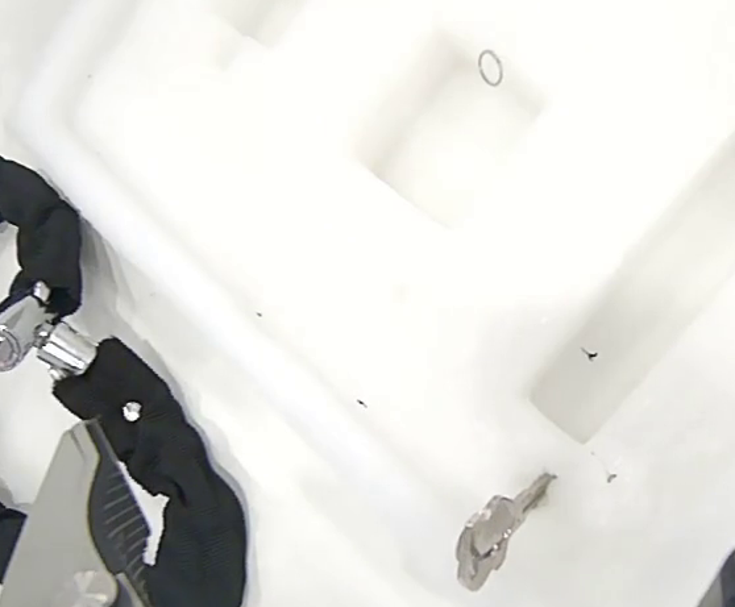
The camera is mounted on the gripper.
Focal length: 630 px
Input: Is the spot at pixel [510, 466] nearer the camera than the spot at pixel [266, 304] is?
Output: Yes.
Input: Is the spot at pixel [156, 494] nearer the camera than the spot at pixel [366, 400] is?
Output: No.
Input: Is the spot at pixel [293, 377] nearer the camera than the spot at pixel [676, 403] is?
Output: No.
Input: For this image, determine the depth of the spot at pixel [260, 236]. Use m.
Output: Around 0.23 m.
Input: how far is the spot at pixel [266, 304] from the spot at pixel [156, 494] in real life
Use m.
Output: Around 0.10 m.
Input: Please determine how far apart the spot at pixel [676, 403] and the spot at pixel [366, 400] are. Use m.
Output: Around 0.09 m.
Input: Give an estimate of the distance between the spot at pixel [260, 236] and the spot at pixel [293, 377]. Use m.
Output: Around 0.05 m.
